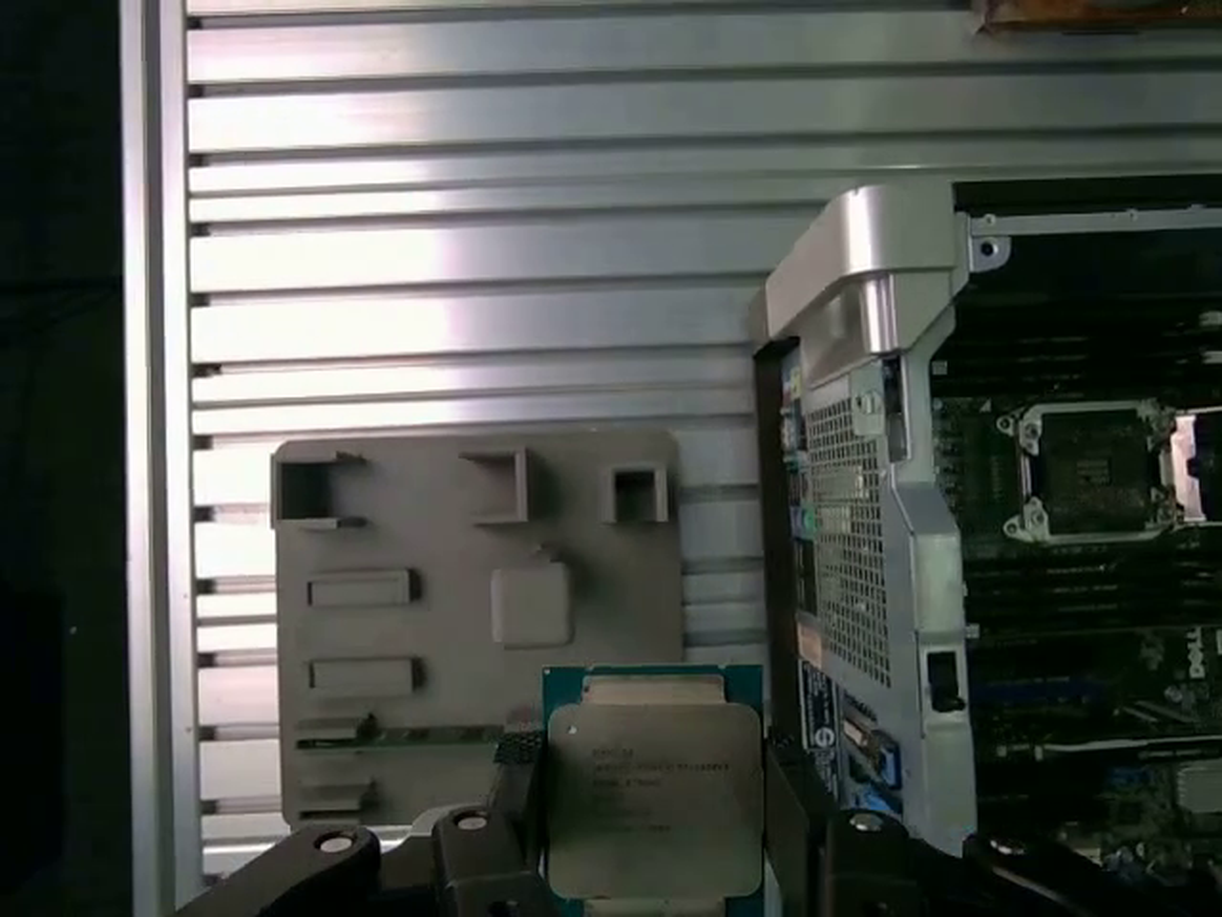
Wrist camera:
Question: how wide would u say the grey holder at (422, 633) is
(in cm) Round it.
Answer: 22 centimeters

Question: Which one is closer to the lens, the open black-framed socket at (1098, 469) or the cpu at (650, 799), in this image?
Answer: It's the cpu.

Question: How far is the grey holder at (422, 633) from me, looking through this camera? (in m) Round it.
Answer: Looks like 0.41 meters.

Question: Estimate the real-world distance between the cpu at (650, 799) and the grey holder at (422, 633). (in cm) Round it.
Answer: Around 28 centimeters.

